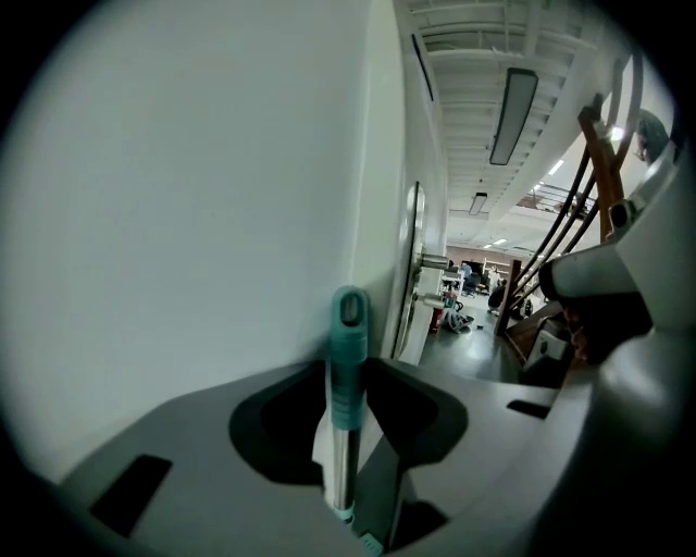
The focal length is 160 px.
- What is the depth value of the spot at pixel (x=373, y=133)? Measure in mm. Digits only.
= 93
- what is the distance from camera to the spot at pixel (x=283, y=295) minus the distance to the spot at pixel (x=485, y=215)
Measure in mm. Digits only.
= -3452
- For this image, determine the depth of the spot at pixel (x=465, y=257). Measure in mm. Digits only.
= 6328
